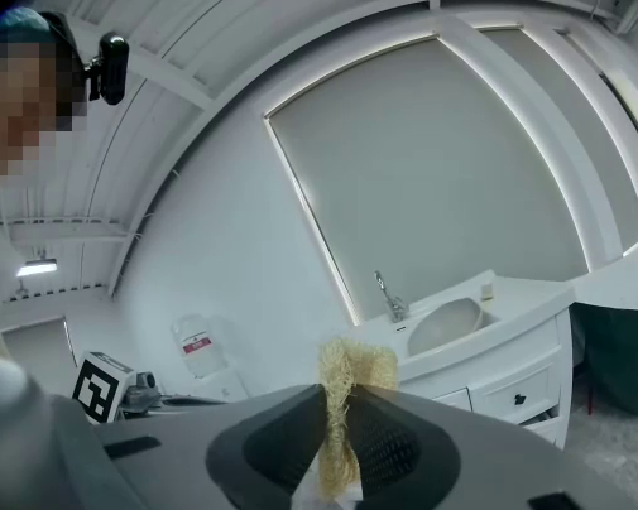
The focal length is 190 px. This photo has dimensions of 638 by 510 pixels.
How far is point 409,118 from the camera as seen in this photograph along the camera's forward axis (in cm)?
103.2

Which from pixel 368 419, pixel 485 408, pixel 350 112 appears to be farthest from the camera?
pixel 350 112

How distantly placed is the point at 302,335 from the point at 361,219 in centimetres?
75.6

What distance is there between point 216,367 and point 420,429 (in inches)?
59.25

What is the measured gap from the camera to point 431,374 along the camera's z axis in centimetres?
37.8

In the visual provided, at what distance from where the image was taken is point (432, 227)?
37.43 inches

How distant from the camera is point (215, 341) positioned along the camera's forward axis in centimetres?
123.4

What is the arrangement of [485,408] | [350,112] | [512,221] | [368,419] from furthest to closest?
1. [350,112]
2. [512,221]
3. [485,408]
4. [368,419]

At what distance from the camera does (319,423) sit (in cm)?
8.1

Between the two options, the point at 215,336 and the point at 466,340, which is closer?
the point at 466,340

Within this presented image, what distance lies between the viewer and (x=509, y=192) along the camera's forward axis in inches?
30.97

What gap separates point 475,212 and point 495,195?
0.18m

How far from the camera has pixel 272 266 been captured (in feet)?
3.71

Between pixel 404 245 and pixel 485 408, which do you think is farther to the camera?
pixel 404 245

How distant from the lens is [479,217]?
85.3 centimetres

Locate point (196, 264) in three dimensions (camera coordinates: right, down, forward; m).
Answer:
(-0.970, 0.049, 1.410)

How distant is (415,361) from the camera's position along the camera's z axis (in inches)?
15.42

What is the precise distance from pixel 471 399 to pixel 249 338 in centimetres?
123.2

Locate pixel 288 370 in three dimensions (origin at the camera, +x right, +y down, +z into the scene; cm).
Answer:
(-20.2, 70.4, 104.7)

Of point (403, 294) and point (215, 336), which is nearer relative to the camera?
point (403, 294)

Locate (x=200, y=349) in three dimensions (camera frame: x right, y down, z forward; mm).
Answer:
(-826, 605, 1109)

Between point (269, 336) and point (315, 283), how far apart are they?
1.513ft

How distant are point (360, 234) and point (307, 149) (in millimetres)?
707
